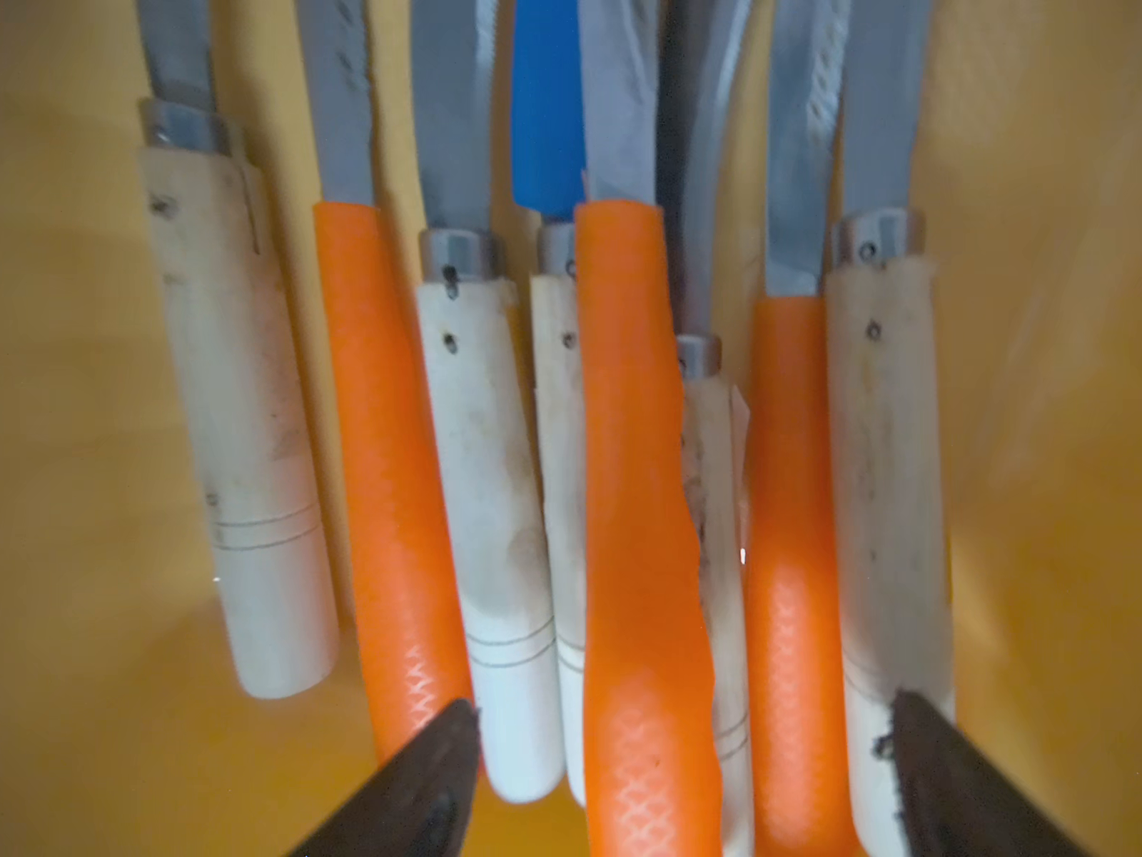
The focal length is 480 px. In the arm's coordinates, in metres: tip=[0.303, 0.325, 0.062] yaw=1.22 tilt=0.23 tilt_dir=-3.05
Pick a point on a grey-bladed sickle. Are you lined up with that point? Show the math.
Grey-bladed sickle: pixel (332, 28)
Going straight down, the gripper lands at: (662, 633)
Gap right in the picture ≈ -0.073 m
Gap up in the picture ≈ 0.126 m
Picture right, in the arm's axes = (cos(yaw), sin(yaw)) = (cos(1.22), sin(1.22)) = (0.344, 0.939)
Picture up, in the arm's axes = (-sin(yaw), cos(yaw)) = (-0.939, 0.344)
Move = gap right · picture right + gap up · picture up = -0.073 · (0.344, 0.939) + 0.126 · (-0.939, 0.344) = (-0.143, -0.025) m
Target = tip + move = (0.303, 0.325) + (-0.143, -0.025) = (0.160, 0.300) m
Length of the move = √((-0.143)² + (-0.025)²) = 0.145 m
Lined up (within 0.02 m)? 0.145 ≥ 0.02, so no
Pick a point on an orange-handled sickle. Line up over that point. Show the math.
Orange-handled sickle: pixel (622, 382)
Going straight down, the gripper lands at: (662, 633)
Gap right in the picture ≈ -0.007 m
Gap up in the picture ≈ 0.060 m
Picture right, in the arm's axes = (cos(yaw), sin(yaw)) = (cos(1.22), sin(1.22)) = (0.344, 0.939)
Picture up, in the arm's axes = (-sin(yaw), cos(yaw)) = (-0.939, 0.344)
Move = gap right · picture right + gap up · picture up = -0.007 · (0.344, 0.939) + 0.060 · (-0.939, 0.344) = (-0.059, 0.014) m
Target = tip + move = (0.303, 0.325) + (-0.059, 0.014) = (0.244, 0.339) m
Length of the move = √((-0.059)² + 0.014²) = 0.061 m
Already lined up (within 0.02 m)? 0.061 ≥ 0.02, so no
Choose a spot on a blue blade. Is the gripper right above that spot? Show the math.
Blue blade: pixel (546, 69)
Going straight down, the gripper lands at: (662, 633)
Gap right in the picture ≈ -0.025 m
Gap up in the picture ≈ 0.114 m
Picture right, in the arm's axes = (cos(yaw), sin(yaw)) = (cos(1.22), sin(1.22)) = (0.344, 0.939)
Picture up, in the arm's axes = (-sin(yaw), cos(yaw)) = (-0.939, 0.344)
Move = gap right · picture right + gap up · picture up = -0.025 · (0.344, 0.939) + 0.114 · (-0.939, 0.344) = (-0.116, 0.016) m
Target = tip + move = (0.303, 0.325) + (-0.116, 0.016) = (0.187, 0.341) m
Length of the move = √((-0.116)² + 0.016²) = 0.117 m
Lined up (within 0.02 m)? 0.117 ≥ 0.02, so no
